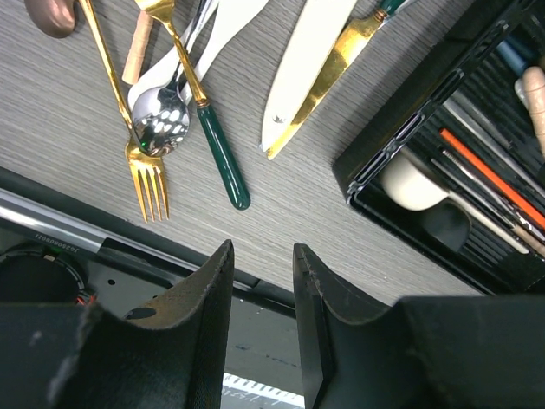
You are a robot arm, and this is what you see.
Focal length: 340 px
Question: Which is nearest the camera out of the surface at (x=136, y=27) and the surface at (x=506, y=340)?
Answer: Pretty sure it's the surface at (x=506, y=340).

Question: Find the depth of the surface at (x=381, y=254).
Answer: The surface at (x=381, y=254) sits about 29.9cm away.

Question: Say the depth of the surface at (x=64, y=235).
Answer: The camera is 27.1cm from the surface at (x=64, y=235).

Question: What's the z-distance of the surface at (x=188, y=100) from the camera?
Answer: The depth is 21.9cm.

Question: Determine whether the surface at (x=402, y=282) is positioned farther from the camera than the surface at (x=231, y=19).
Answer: Yep.

